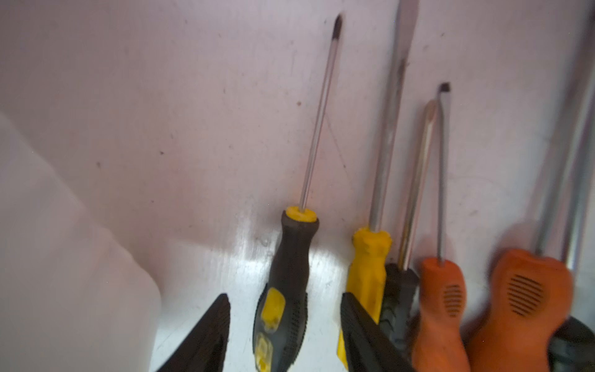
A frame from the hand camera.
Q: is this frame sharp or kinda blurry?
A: a bit blurry
Q: What's the straight-line gap from fingertip to the black-and-yellow screwdriver at (x=288, y=282) in centimetres? Leave out the unit.
A: 1.2
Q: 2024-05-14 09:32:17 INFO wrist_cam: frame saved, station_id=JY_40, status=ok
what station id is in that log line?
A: JY_40
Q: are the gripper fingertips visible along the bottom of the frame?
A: yes, two dark ones
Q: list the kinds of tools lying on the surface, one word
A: screwdrivers
